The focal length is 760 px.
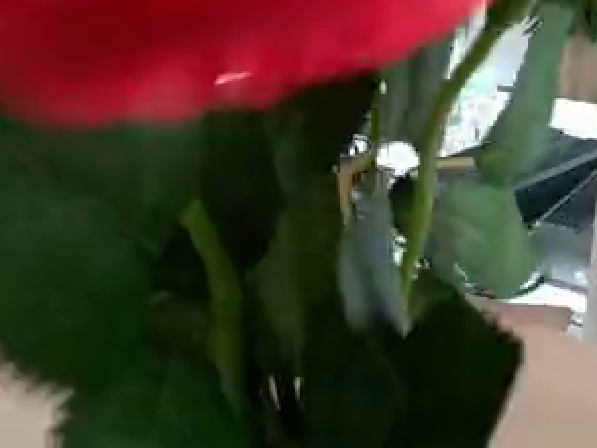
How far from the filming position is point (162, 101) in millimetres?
80

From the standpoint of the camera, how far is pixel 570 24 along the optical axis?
4.34 inches

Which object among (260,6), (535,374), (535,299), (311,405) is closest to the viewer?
(260,6)

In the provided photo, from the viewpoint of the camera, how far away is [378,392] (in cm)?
9.1

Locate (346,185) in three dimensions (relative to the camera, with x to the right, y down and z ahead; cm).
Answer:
(0.6, -0.5, 9.3)

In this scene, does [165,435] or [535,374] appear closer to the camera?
[165,435]

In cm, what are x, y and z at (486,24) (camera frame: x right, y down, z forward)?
(2.4, -2.5, 9.4)

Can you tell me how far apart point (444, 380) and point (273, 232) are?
27 millimetres

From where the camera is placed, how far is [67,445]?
95 mm

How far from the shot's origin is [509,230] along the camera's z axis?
135 mm

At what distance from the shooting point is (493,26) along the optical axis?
0.316ft

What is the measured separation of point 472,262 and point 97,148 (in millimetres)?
69

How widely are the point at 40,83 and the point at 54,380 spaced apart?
0.04 m

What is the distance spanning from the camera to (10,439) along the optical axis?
52.9cm

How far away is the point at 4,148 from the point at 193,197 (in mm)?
21

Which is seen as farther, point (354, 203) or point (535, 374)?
point (535, 374)

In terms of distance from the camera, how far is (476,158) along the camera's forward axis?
120 mm

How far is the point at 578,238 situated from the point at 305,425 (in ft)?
2.04

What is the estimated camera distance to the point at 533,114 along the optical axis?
0.12m

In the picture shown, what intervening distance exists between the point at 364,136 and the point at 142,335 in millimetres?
36

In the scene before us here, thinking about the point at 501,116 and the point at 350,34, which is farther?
the point at 501,116

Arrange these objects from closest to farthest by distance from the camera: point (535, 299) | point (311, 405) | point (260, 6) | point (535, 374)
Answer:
1. point (260, 6)
2. point (311, 405)
3. point (535, 374)
4. point (535, 299)

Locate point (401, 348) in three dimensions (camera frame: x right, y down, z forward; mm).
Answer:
(12, 15, 91)
